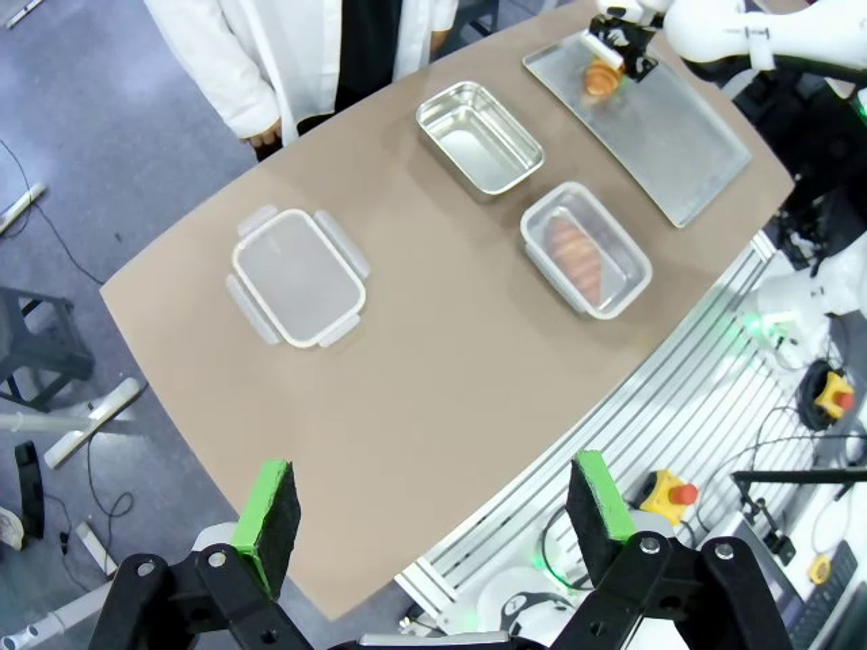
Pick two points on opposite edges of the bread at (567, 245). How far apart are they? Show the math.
True span ≈ 12.1 cm
Edges: (548, 223), (600, 284)
Span in pixels = √((600 − 548)² + (284 − 223)²) = 80 px
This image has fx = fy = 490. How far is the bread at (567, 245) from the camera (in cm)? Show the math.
Depth = focal length × true span / span in pixels = 490 × 12.1 / 80 = 74.1 cm
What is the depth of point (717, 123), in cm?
81.7
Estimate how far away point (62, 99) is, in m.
1.585
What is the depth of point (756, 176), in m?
0.810
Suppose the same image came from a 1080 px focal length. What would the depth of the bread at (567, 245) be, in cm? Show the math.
Depth = focal length × true span / span in pixels = 1080 × 12.1 / 80 = 163.3 cm
